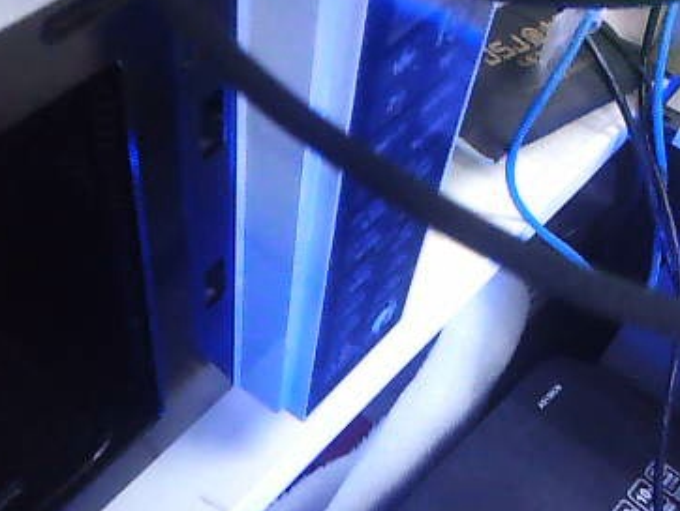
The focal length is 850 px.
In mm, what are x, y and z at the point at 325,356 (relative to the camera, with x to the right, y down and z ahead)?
(-6, 39, 332)

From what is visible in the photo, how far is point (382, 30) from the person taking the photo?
0.689 ft

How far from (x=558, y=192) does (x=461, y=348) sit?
17.0 centimetres

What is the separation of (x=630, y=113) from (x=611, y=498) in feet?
0.95

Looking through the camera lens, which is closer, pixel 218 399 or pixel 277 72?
pixel 277 72

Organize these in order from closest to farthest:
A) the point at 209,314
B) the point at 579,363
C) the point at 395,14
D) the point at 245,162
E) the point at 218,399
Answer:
1. the point at 395,14
2. the point at 245,162
3. the point at 209,314
4. the point at 218,399
5. the point at 579,363

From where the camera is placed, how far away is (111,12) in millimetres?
171

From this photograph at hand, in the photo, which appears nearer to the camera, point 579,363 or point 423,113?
point 423,113

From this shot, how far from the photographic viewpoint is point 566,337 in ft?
2.38

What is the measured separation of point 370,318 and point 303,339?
0.148ft

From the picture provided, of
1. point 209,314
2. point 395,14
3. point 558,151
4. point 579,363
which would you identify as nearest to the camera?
point 395,14

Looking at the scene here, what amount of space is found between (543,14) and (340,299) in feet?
0.99

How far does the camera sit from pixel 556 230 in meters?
0.58

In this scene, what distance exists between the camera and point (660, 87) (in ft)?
1.78

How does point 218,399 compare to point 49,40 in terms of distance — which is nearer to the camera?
point 49,40

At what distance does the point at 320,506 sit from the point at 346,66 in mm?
488

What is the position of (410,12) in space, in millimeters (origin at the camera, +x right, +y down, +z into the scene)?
(17, -60, 216)

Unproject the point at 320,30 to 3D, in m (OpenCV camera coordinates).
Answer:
(-0.005, -0.052, 0.201)

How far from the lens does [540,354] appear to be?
739 millimetres

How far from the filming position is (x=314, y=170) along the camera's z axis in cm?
24.0

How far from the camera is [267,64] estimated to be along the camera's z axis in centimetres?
21.9

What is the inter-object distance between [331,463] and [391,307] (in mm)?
281

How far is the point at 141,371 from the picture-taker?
11.63 inches
